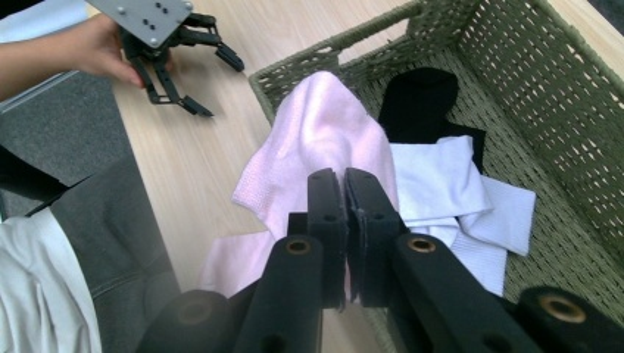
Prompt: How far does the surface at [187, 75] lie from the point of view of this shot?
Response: Roughly 44.1 centimetres from the viewpoint.

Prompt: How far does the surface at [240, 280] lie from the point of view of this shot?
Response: Roughly 35.6 centimetres from the viewpoint.

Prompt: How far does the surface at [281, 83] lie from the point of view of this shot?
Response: Roughly 31.4 centimetres from the viewpoint.

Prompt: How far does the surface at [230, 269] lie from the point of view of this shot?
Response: Roughly 36.0 centimetres from the viewpoint.

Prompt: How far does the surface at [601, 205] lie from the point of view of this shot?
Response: Roughly 31.3 centimetres from the viewpoint.

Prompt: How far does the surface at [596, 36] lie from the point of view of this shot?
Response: Roughly 38.3 centimetres from the viewpoint.

